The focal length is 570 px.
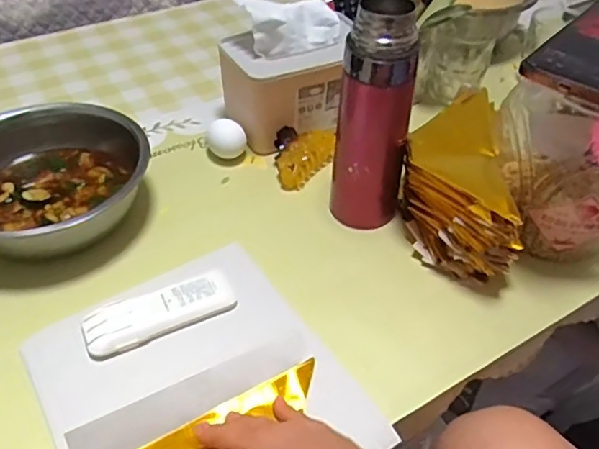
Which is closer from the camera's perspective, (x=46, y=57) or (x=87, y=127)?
(x=87, y=127)

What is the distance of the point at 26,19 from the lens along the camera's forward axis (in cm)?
120.9

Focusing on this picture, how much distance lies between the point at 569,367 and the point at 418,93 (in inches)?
18.82

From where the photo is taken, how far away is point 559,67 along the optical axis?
40.9 centimetres

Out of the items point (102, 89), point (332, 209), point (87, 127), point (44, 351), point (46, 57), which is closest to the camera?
point (44, 351)

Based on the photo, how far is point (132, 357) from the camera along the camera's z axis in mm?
468

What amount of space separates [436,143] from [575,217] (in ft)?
0.497

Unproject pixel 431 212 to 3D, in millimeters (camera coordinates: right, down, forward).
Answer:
(122, -11, 522)

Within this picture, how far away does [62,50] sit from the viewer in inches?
33.20

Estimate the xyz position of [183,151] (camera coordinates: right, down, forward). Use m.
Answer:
(-0.136, -0.086, 0.667)

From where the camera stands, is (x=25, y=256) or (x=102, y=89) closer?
(x=25, y=256)

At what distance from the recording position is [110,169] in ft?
1.996

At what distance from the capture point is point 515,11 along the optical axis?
0.789 m

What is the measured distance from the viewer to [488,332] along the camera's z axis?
0.501 meters

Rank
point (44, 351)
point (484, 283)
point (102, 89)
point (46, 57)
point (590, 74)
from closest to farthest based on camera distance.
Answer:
point (590, 74) < point (44, 351) < point (484, 283) < point (102, 89) < point (46, 57)

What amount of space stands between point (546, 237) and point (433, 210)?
105 millimetres

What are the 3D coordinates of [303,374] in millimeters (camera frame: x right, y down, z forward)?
(3, 119, 449)

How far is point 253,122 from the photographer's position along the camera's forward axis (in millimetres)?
633

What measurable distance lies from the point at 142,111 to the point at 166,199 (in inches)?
6.59

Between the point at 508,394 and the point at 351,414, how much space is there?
0.455 m

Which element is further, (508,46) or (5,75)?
(508,46)

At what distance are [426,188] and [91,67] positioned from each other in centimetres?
51.8

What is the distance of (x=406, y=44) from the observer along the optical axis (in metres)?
0.457
